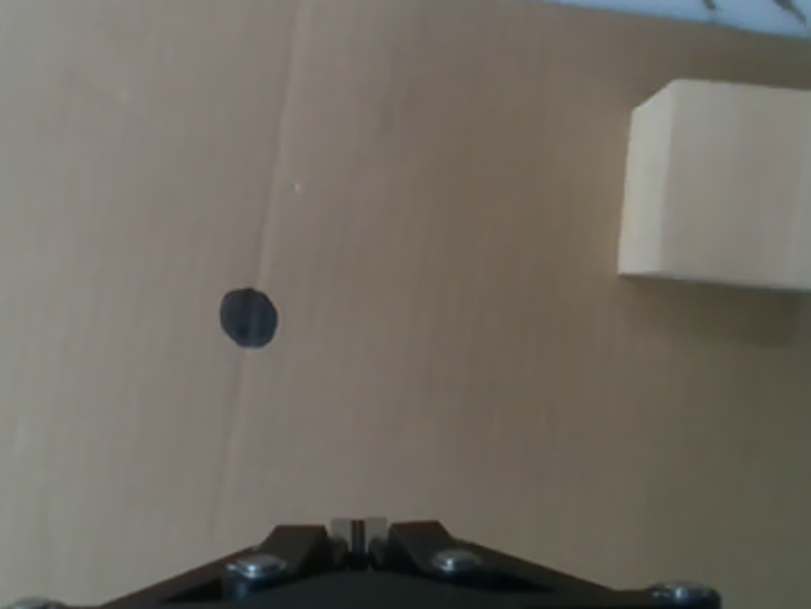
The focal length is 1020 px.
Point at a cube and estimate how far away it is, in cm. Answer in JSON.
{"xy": [743, 187], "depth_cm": 31.5}
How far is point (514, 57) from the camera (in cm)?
37.7
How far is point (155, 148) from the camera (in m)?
0.379
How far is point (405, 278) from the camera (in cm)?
37.6
